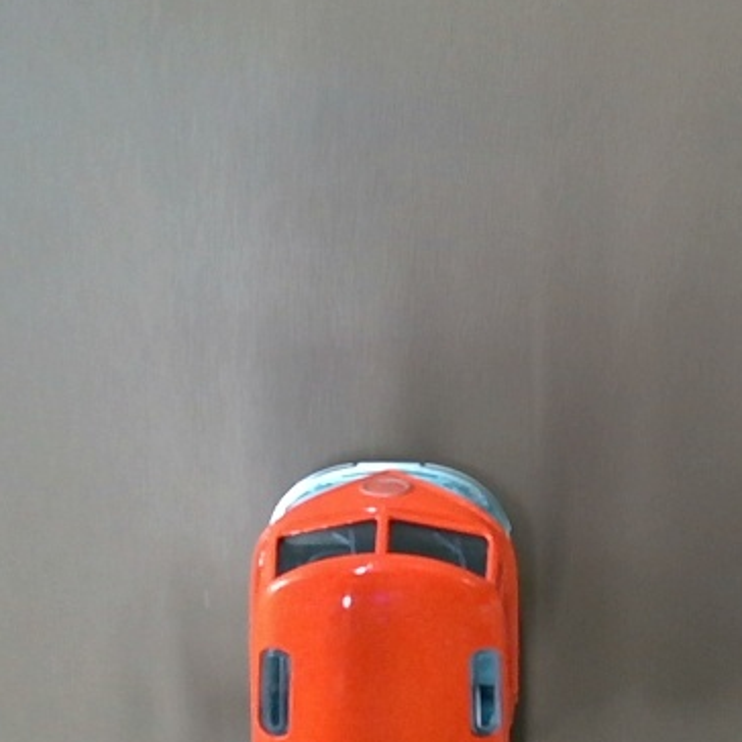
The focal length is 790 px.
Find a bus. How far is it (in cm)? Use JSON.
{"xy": [384, 579], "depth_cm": 12.3}
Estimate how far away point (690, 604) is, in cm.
16.5
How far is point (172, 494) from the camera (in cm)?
16.2
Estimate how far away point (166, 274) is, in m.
0.16
